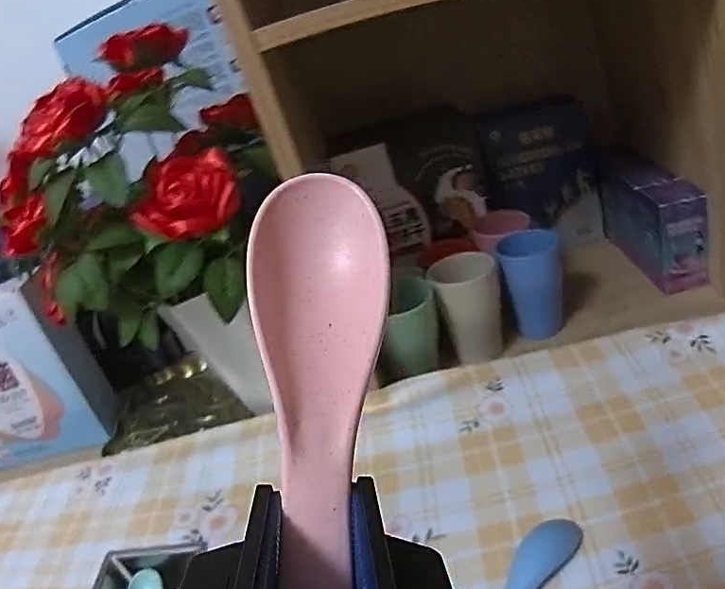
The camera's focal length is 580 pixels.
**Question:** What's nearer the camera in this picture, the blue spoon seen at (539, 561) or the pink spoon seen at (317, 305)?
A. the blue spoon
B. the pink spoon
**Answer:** B

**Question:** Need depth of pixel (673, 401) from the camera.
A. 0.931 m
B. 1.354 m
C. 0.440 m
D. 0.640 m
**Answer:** C

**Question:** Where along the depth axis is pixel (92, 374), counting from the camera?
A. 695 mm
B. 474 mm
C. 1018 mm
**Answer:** A

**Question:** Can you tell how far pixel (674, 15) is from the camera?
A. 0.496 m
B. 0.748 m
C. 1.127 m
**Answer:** A

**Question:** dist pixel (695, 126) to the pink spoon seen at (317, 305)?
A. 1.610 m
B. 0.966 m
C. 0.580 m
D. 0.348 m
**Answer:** C

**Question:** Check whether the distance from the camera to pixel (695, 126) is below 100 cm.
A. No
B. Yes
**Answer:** B

